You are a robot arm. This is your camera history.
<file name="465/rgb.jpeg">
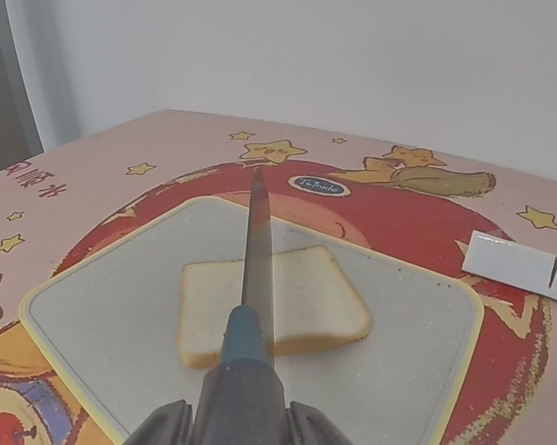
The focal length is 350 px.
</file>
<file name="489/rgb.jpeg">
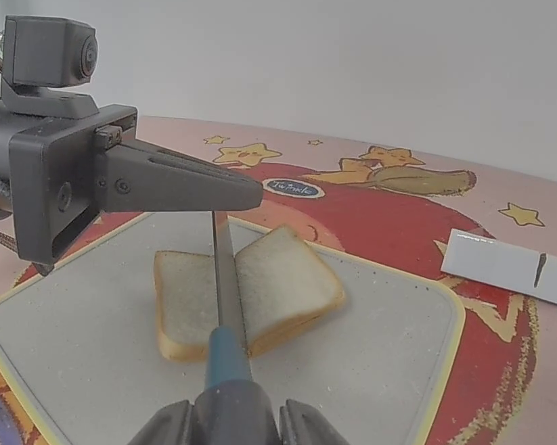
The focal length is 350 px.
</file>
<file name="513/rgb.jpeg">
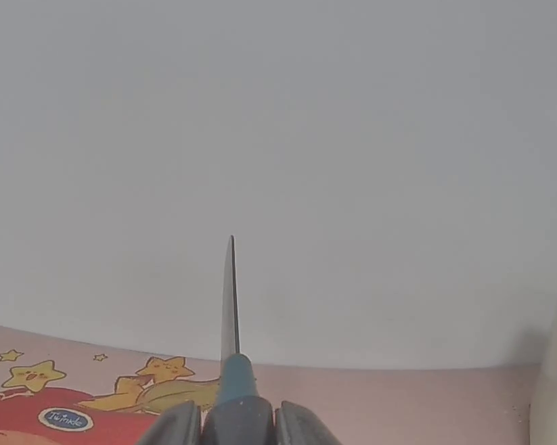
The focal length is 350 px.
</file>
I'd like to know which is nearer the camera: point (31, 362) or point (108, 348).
Looks like point (31, 362).
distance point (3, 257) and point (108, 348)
They're about 9.6 in apart.
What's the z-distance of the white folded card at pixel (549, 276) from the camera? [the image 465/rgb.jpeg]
The camera is 7.9 in from the white folded card at pixel (549, 276).
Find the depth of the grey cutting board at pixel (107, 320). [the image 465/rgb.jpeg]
Estimated at 7.8 in.
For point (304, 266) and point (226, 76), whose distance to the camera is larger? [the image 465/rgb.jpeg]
The more distant is point (226, 76).
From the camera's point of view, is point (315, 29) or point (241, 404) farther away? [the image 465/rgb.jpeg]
Point (315, 29).
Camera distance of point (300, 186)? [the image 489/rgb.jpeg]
Estimated at 13.6 in.
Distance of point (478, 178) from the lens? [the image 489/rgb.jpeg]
13.9 in.
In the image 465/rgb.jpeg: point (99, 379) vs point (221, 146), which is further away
Farther: point (221, 146)
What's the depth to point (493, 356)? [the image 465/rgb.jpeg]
It's roughly 6.8 in from the lens.
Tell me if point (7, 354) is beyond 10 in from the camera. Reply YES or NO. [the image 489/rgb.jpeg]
NO
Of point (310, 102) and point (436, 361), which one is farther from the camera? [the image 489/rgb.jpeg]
Point (310, 102), by depth.
